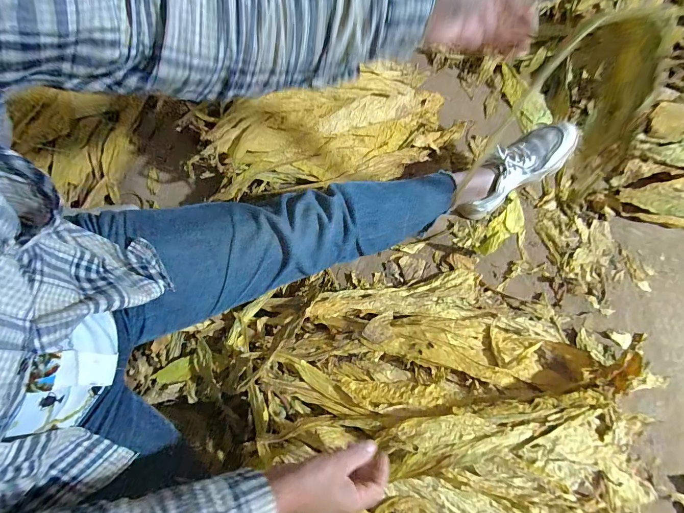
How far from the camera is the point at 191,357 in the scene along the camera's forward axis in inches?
22.74

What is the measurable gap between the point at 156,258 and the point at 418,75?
2.808 ft

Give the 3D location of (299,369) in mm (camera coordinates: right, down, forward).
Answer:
(-70, 187, 528)

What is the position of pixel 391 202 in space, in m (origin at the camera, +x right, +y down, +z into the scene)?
(0.094, -0.103, 0.608)

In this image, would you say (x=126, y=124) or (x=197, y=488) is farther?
(x=126, y=124)

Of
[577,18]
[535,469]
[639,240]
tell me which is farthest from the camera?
[577,18]

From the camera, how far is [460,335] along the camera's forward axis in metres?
0.555

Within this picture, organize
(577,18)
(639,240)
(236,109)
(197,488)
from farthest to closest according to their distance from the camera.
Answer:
(577,18) > (639,240) > (236,109) > (197,488)

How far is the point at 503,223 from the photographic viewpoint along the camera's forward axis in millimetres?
785

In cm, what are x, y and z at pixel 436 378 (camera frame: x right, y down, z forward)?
(15.4, 19.9, 52.1)

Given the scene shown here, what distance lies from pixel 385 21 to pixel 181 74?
178 millimetres

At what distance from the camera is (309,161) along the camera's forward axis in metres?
0.723

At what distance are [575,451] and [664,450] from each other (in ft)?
1.318

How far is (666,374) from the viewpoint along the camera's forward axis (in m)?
0.711

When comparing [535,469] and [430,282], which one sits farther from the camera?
[430,282]

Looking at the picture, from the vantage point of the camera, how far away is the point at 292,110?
65.8 centimetres

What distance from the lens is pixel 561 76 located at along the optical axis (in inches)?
35.54

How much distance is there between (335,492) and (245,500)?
9.6cm

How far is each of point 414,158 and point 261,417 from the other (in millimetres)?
641

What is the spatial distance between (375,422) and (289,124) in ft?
1.917

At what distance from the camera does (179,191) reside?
0.790m

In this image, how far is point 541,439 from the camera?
0.441 meters

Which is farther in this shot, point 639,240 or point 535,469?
point 639,240
